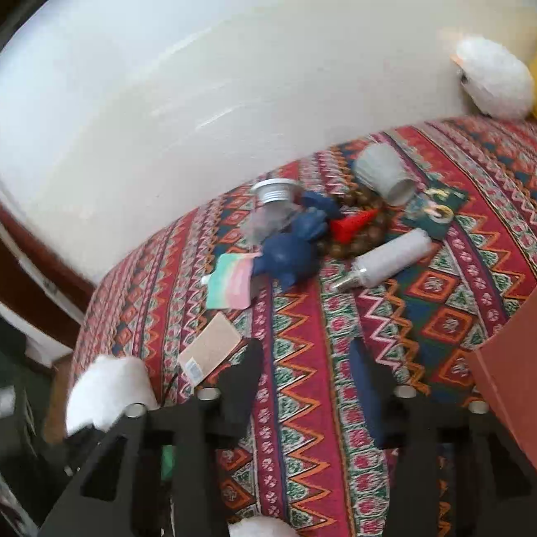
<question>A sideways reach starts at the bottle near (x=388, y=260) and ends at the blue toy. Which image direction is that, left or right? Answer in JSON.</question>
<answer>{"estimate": "left"}</answer>
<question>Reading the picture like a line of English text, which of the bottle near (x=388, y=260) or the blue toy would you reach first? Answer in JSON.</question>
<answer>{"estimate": "the blue toy"}</answer>
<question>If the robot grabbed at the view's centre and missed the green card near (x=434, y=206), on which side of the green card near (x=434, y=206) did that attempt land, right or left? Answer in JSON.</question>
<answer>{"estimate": "left"}</answer>
